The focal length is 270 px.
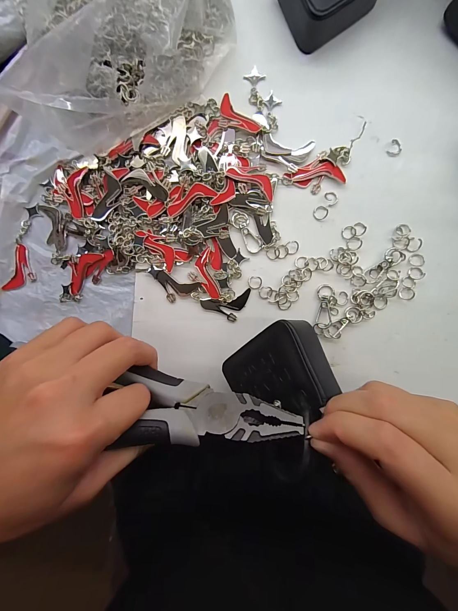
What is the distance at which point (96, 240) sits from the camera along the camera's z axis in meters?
0.245

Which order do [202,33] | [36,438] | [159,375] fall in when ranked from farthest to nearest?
1. [202,33]
2. [159,375]
3. [36,438]

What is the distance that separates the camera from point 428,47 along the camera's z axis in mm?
231

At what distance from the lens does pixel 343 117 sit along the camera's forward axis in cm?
23.7

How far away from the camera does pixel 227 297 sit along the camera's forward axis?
245 millimetres

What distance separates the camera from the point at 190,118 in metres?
0.236

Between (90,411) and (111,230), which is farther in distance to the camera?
(111,230)

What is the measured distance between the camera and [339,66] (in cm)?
23.5

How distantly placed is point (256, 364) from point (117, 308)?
14.5 cm

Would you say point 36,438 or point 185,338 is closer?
point 36,438

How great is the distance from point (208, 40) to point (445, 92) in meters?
0.212

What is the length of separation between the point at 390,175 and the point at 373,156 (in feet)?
0.075

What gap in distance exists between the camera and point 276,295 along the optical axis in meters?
0.246

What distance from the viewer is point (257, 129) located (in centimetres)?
23.2

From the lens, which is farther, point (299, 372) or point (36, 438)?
point (299, 372)

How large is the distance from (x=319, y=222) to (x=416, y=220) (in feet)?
0.280

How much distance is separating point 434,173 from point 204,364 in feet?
0.868

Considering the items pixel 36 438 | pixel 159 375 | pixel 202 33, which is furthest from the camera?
pixel 202 33

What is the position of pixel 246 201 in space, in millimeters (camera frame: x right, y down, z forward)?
(16, -93, 238)

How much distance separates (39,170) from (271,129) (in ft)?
0.696

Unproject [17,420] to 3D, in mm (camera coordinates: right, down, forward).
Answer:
(-93, 51, 118)

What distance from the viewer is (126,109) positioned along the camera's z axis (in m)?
0.232

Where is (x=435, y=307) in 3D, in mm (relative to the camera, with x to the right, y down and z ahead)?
(186, 2, 241)
